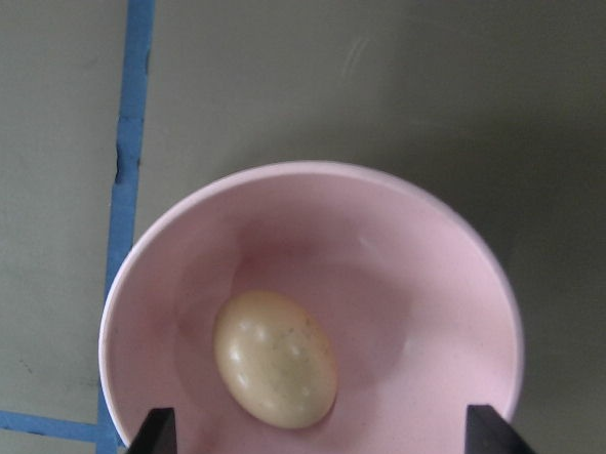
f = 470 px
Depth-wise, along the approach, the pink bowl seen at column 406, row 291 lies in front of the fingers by 3 cm.
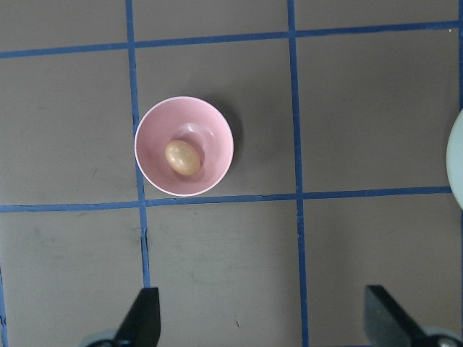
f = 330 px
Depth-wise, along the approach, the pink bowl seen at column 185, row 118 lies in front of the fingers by 34 cm.
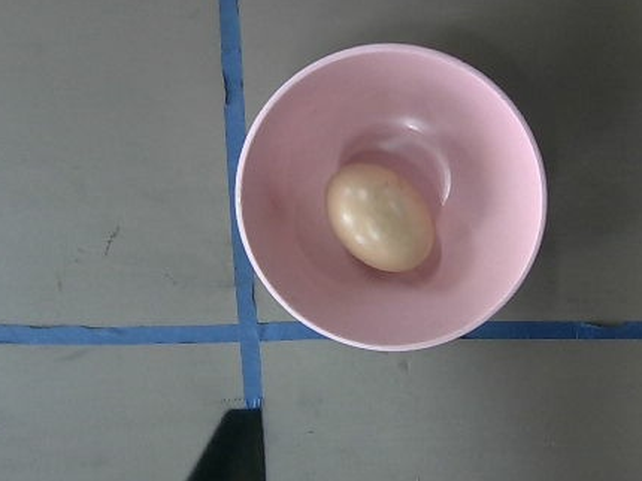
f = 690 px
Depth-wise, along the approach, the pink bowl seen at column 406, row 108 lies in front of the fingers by 18 cm.
